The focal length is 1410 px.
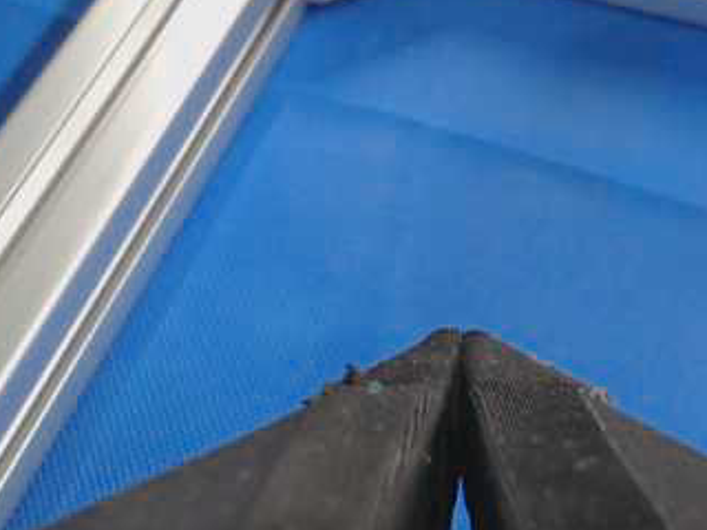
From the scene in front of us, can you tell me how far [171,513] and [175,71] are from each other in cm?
22.4

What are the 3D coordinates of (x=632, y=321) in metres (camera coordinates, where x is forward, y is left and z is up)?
(0.277, -0.056, -0.011)

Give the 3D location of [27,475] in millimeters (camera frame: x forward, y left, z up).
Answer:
(256, 59, -38)

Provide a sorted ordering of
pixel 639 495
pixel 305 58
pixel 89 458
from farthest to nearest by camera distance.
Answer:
pixel 305 58 → pixel 89 458 → pixel 639 495

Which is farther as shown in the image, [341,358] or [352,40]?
[352,40]

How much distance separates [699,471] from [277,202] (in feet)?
0.706

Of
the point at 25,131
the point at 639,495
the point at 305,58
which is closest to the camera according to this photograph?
the point at 639,495

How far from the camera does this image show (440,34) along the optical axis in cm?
33.7

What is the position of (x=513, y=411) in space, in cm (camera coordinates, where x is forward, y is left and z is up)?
(11.3, -1.3, -1.2)

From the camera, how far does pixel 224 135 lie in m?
0.311

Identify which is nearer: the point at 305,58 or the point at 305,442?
the point at 305,442

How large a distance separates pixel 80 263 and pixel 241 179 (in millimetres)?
51

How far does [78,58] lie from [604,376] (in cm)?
13.1

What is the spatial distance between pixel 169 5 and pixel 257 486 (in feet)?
0.801

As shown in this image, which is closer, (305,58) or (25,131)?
(25,131)

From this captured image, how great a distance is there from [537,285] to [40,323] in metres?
0.098

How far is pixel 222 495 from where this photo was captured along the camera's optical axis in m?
0.089

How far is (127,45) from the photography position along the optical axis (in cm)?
31.1

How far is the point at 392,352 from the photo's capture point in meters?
0.273

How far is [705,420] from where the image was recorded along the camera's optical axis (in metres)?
0.261

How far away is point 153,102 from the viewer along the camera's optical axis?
0.297 metres

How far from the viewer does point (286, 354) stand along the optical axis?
0.898ft

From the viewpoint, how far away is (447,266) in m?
0.287
